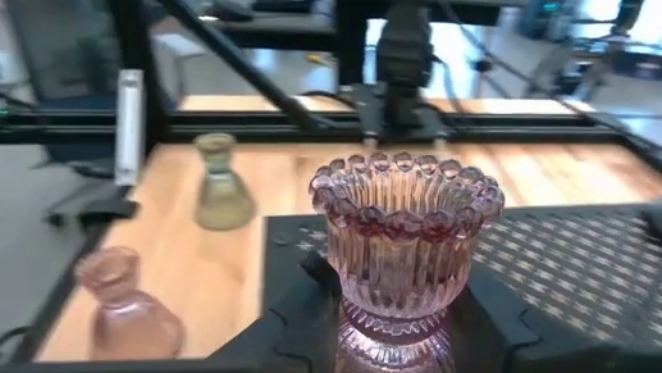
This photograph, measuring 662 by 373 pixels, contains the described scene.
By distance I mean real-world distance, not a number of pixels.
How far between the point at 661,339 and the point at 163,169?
551mm

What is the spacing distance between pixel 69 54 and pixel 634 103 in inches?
150.69

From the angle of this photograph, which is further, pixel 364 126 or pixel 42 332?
pixel 364 126

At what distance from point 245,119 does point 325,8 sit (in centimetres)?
57.4

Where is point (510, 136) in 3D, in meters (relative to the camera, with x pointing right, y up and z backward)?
(0.288, 0.080, -0.658)

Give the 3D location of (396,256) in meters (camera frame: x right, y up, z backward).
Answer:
(0.012, -0.013, -0.075)

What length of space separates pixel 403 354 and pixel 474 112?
712 millimetres

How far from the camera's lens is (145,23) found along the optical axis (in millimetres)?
544

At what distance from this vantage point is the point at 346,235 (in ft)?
0.26

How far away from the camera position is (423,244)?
0.239ft

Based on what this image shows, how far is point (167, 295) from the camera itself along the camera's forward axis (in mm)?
387

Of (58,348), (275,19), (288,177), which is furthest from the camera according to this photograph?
(275,19)

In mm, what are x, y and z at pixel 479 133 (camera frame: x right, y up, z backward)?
(235, 83, -651)

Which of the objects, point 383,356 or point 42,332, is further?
point 42,332

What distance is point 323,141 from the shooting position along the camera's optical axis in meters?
0.64

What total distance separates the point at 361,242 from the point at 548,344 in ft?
0.11

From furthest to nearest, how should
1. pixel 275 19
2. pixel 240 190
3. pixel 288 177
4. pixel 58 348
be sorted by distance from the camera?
pixel 275 19, pixel 288 177, pixel 240 190, pixel 58 348

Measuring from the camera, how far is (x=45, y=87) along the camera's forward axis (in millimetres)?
1786

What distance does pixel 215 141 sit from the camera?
0.45 m

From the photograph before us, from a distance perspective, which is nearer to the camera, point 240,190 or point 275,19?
point 240,190

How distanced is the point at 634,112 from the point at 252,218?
141.84 inches

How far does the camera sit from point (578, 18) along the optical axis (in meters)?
4.35

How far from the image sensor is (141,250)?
43.7 cm
